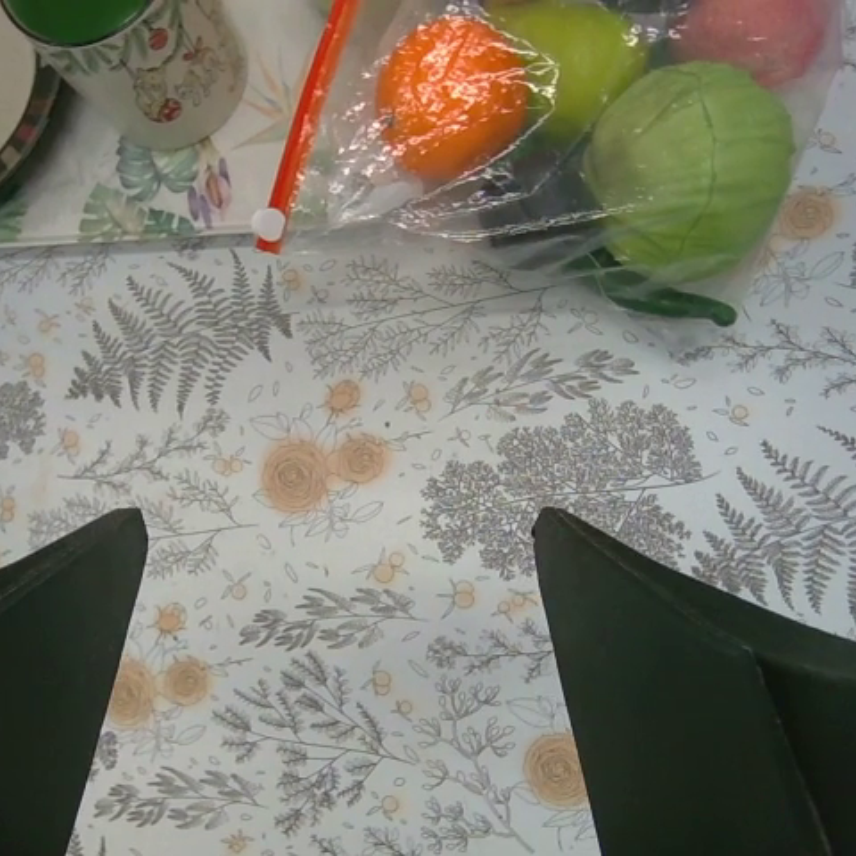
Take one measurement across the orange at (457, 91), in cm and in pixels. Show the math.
Real span: about 7.4 cm
Edge pixels: (384, 133), (519, 57)
Span in pixels = sqrt((519 - 384)^2 + (133 - 57)^2) = 155 px
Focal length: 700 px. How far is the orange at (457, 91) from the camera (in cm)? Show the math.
Distance = focal length * real span / span in pixels = 700 * 7.4 / 155 = 33.4 cm
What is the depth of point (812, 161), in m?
0.382
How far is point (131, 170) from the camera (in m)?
0.457
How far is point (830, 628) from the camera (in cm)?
35.8
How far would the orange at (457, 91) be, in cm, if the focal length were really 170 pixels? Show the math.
Distance = focal length * real span / span in pixels = 170 * 7.4 / 155 = 8.1 cm
